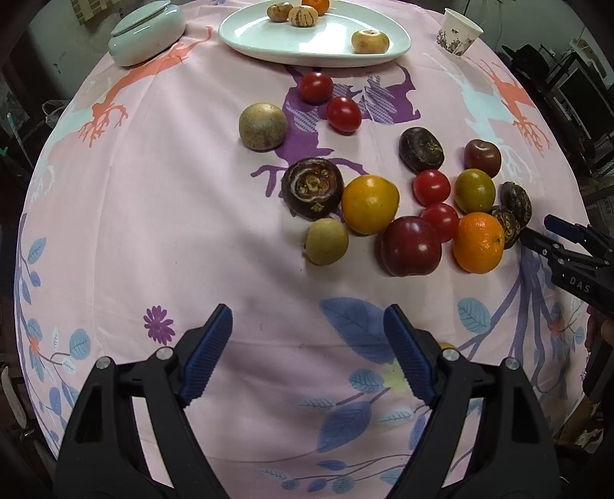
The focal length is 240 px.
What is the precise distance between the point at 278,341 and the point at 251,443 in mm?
83

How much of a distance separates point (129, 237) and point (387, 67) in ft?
1.085

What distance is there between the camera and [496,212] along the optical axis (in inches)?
6.12

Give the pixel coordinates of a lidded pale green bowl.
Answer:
(146, 33)

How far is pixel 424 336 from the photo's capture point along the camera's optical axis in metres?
0.084

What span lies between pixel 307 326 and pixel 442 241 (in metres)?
0.111

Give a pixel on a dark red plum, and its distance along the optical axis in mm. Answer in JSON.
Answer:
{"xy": [411, 245], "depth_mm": 129}

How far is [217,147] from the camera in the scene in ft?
0.572

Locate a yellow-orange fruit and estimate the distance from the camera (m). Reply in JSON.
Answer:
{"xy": [370, 204], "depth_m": 0.137}

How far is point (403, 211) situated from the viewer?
0.168 meters

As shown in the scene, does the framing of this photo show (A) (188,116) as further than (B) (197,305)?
Yes

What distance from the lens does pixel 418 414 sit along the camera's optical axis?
0.387 feet

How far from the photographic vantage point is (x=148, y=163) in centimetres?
16.8

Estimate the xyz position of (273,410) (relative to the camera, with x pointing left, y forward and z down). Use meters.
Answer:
(0.022, 0.126, 0.110)

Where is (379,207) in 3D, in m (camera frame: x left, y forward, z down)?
(-0.044, 0.137, -0.022)

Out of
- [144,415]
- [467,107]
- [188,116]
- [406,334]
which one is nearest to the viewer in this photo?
[406,334]

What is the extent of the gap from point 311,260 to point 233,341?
0.073 meters

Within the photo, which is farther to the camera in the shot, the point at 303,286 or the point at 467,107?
the point at 467,107

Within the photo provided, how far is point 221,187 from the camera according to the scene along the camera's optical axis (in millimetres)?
165

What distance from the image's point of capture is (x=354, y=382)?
0.442 ft

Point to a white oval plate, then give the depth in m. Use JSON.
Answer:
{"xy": [307, 42], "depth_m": 0.220}
